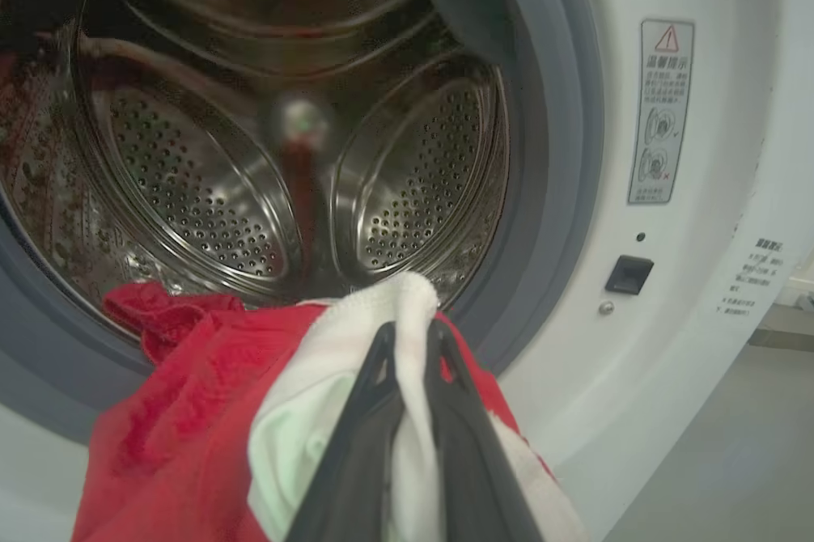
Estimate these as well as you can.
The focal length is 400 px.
Along its longest axis, the grey warning sticker measures 73 mm.
